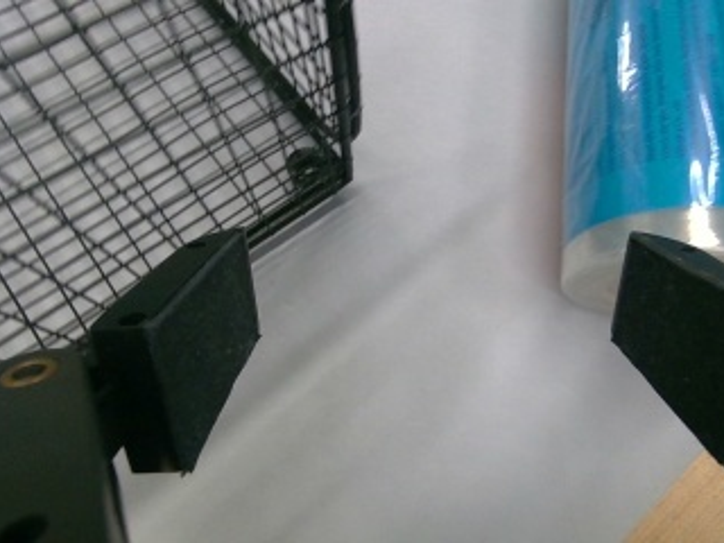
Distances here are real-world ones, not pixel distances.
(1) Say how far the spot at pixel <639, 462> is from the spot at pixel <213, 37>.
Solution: 0.22 metres.
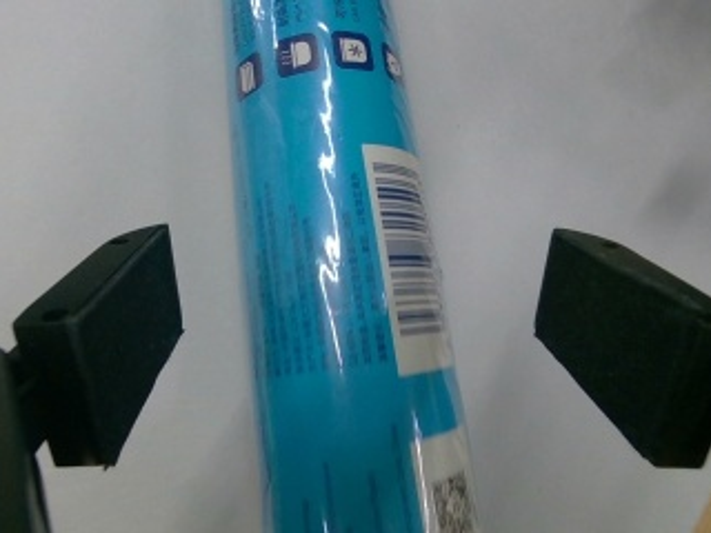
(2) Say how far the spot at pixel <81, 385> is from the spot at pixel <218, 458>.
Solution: 0.10 metres.
